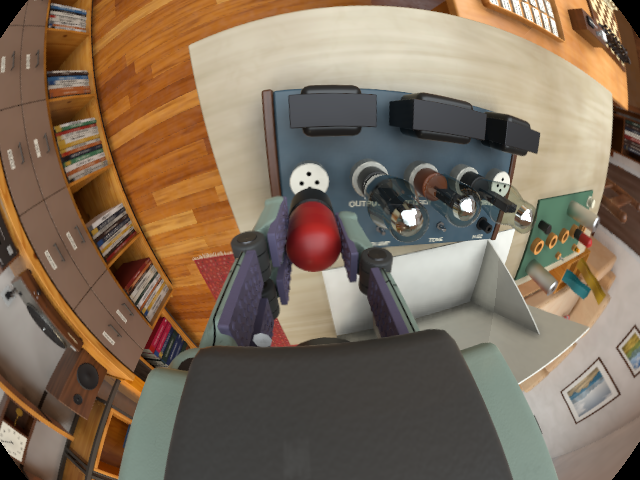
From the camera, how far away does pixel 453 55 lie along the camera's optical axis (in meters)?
0.207

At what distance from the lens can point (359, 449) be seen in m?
0.012

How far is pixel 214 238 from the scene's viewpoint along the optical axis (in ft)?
4.051

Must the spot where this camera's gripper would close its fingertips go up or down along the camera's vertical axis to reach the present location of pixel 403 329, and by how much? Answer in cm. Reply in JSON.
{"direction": "down", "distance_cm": 2.8}

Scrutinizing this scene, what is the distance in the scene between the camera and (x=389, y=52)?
213 mm

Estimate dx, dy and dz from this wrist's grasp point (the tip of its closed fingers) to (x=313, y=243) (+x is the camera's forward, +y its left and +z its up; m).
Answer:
(-0.019, 0.000, -0.002)

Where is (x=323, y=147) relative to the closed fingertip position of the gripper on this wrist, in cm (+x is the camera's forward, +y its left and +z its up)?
(9.8, -0.7, 9.9)

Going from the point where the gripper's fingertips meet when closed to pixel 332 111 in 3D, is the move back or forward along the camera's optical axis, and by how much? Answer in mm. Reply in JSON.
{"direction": "forward", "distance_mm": 25}

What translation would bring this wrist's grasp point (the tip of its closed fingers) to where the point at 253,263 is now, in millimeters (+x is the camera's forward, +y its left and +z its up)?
(-51, 21, -9)

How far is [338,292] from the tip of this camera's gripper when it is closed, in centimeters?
29.1

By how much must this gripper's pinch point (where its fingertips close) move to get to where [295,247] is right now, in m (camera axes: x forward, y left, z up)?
(-0.016, 0.009, -0.004)

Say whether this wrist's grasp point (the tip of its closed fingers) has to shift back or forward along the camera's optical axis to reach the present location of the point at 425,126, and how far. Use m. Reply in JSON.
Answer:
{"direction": "forward", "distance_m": 0.032}

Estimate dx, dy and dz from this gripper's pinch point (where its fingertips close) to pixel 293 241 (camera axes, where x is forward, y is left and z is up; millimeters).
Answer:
(-16, 10, -1)

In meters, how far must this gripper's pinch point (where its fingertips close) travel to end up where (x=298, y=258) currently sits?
0.019

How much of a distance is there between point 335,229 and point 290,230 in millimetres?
24

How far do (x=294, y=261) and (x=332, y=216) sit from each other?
3.8cm

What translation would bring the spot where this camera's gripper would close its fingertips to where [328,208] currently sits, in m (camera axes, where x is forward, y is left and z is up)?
(0.012, -0.009, 0.020)

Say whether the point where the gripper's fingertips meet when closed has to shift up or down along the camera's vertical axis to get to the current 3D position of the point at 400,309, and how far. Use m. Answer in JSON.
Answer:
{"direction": "down", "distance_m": 0.024}

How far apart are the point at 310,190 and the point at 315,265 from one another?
66 mm

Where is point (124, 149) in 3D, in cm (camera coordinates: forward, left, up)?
(89.6, 112.7, 52.2)
